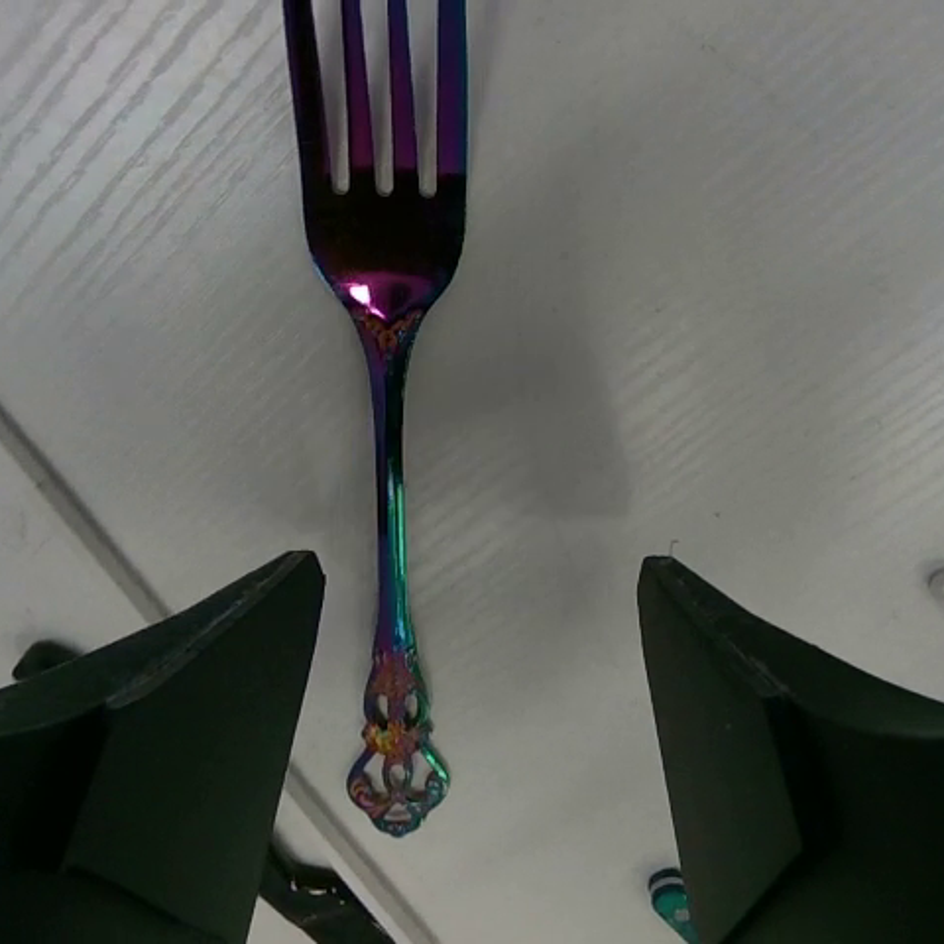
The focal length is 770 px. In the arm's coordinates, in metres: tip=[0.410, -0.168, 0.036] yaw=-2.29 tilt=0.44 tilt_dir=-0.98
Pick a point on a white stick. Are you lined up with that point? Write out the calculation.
White stick: at (91, 531)
Going straight down, the gripper lands at: (472, 537)
Error right in the picture ≈ -0.076 m
Error up in the picture ≈ 0.005 m
Picture right, in the arm's axes = (cos(yaw), sin(yaw)) = (cos(-2.29), sin(-2.29)) = (-0.659, -0.752)
Picture up, in the arm's axes = (-sin(yaw), cos(yaw)) = (0.752, -0.659)
Move = error right · picture right + error up · picture up = -0.076 · (-0.659, -0.752) + 0.005 · (0.752, -0.659) = (0.054, 0.054) m
New position = tip + move = (0.410, -0.168) + (0.054, 0.054) = (0.464, -0.114) m
Length of the move = √(0.054² + 0.054²) = 0.076 m
Lined up (within 0.02 m)? 0.076 ≥ 0.02, so no
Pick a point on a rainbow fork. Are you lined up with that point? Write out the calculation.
Rainbow fork: at (392, 394)
Going straight down, the gripper lands at: (472, 537)
Error right in the picture ≈ -0.015 m
Error up in the picture ≈ 0.034 m
Picture right, in the arm's axes = (cos(yaw), sin(yaw)) = (cos(-2.29), sin(-2.29)) = (-0.659, -0.752)
Picture up, in the arm's axes = (-sin(yaw), cos(yaw)) = (0.752, -0.659)
Move = error right · picture right + error up · picture up = -0.015 · (-0.659, -0.752) + 0.034 · (0.752, -0.659) = (0.035, -0.011) m
New position = tip + move = (0.410, -0.168) + (0.035, -0.011) = (0.445, -0.179) m
Length of the move = √(0.035² + (-0.011)²) = 0.037 m
Lined up (within 0.02 m)? 0.037 ≥ 0.02, so no
